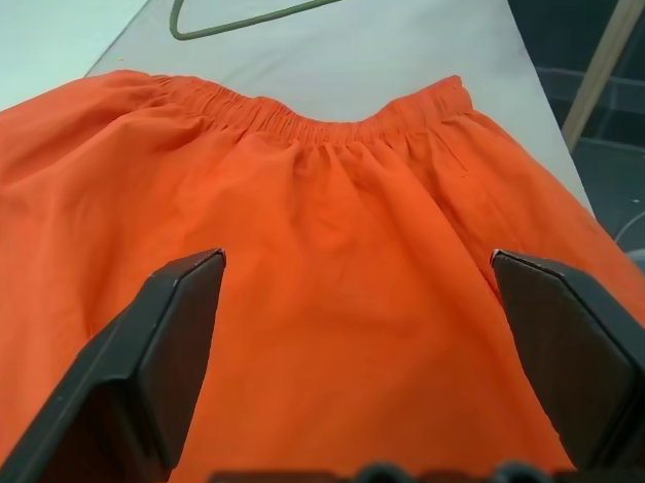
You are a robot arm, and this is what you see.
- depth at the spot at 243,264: 19.4 cm
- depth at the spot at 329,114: 30.2 cm
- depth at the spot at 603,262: 16.6 cm
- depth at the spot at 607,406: 6.4 cm
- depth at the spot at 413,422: 14.9 cm
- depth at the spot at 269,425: 15.5 cm
